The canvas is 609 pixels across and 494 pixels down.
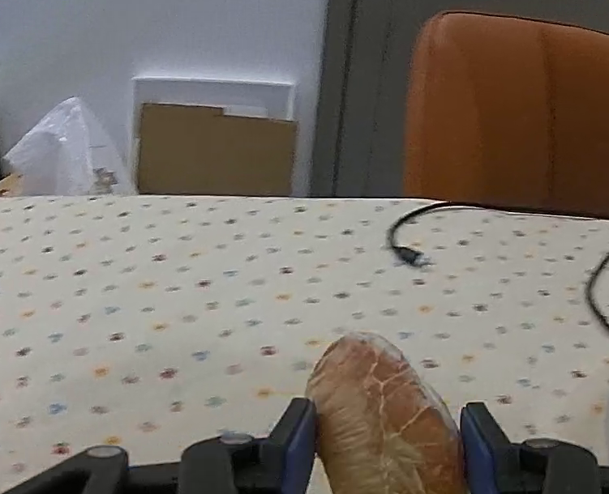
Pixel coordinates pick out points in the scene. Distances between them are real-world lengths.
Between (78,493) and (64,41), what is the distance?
1.705m

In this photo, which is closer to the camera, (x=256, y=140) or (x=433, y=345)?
(x=433, y=345)

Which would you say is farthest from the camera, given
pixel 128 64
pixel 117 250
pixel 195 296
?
pixel 128 64

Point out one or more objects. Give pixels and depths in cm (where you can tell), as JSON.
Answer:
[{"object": "black cable", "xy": [608, 250]}, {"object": "orange chair", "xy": [551, 112], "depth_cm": 64.7}, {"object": "dotted tablecloth", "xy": [90, 316], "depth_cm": 34.5}]

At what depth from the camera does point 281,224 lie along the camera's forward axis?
45.4cm

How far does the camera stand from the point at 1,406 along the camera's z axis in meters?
0.273

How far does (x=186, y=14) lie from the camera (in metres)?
1.518

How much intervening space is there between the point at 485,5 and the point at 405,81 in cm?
30.4

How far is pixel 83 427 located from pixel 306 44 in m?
1.437

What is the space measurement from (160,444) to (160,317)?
99mm

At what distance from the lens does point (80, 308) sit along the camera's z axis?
0.351 metres

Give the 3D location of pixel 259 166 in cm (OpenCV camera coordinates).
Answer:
(-12.6, -21.9, 163.5)

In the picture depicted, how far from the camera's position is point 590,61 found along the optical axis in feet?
2.118

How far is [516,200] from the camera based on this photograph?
0.628 meters

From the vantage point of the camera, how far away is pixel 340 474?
12.5cm

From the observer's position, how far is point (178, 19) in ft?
4.999

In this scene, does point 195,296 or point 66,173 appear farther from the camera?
point 66,173

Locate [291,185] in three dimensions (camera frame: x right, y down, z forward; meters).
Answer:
(-0.038, -0.170, 1.685)
